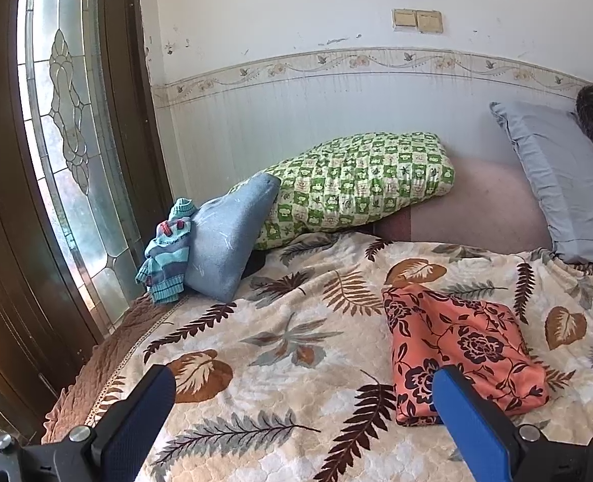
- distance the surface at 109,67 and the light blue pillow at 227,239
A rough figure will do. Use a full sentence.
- The distance separating the surface at 109,67 and the light blue pillow at 227,239 is roughly 84 cm.
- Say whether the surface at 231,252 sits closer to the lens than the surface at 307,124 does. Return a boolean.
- true
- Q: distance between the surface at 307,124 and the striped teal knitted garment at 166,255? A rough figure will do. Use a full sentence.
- Taking depth into account, the surface at 307,124 and the striped teal knitted garment at 166,255 are 71 cm apart.
